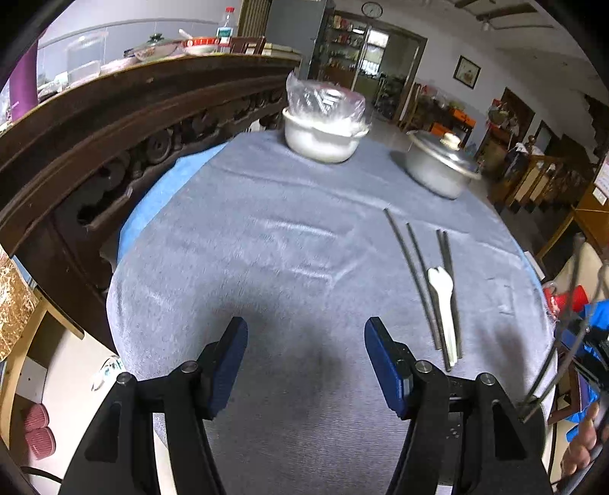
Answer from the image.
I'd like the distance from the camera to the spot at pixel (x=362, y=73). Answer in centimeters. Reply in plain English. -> Maybe 343.4 cm.
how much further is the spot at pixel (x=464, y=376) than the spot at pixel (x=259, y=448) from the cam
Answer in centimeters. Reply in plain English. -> The spot at pixel (x=464, y=376) sits 6.6 cm further back.
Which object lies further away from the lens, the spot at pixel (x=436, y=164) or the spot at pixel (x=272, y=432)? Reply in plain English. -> The spot at pixel (x=436, y=164) is the farther one.
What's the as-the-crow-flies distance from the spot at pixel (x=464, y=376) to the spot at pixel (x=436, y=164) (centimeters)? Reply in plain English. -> Estimated: 42.9 cm.
